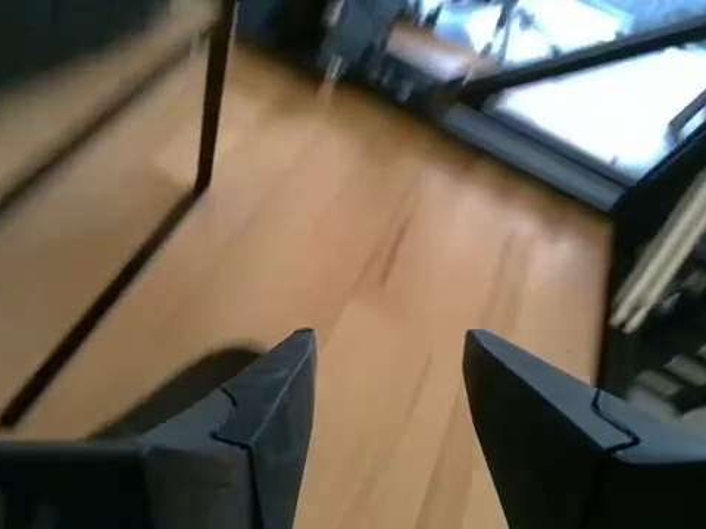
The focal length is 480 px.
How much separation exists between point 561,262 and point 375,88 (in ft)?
0.80

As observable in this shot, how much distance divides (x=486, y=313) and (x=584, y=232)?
0.518ft

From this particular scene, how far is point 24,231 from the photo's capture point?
30.5cm

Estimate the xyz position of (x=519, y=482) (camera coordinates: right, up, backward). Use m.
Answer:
(0.024, -0.031, -0.068)

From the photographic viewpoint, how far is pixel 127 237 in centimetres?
32.4

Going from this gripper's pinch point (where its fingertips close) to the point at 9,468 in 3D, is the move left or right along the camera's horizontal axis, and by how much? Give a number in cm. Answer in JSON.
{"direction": "left", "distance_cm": 3.1}

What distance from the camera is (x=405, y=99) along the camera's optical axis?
47.0 cm

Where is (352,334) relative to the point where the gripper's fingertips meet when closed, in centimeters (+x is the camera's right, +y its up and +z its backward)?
(-0.7, -2.9, -22.4)

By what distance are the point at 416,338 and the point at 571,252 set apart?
0.19 meters

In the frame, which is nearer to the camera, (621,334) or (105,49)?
(105,49)

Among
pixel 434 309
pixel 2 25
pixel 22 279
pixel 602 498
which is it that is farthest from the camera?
pixel 434 309

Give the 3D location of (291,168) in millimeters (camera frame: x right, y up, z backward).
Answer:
(-52, 81, -402)

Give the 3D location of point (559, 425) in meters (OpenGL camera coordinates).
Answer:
(0.028, -0.022, -0.065)

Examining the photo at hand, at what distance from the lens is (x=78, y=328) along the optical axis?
0.28 m

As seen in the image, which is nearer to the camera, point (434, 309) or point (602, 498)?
point (602, 498)

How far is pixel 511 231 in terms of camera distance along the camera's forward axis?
0.43 meters

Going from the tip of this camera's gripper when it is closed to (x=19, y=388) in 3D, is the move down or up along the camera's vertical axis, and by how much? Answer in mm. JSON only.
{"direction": "down", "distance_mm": 49}

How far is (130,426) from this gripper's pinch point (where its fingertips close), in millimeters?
198

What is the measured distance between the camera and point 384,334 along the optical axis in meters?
0.34

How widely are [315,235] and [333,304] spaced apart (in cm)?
6.1

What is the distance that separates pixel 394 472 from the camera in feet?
0.95

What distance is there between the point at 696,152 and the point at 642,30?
0.345 ft

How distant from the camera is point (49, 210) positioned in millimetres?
319

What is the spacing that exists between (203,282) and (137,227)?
6.4cm

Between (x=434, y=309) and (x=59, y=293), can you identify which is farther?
(x=434, y=309)

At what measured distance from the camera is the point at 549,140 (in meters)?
0.48

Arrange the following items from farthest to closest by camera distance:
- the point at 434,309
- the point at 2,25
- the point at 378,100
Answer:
1. the point at 378,100
2. the point at 434,309
3. the point at 2,25
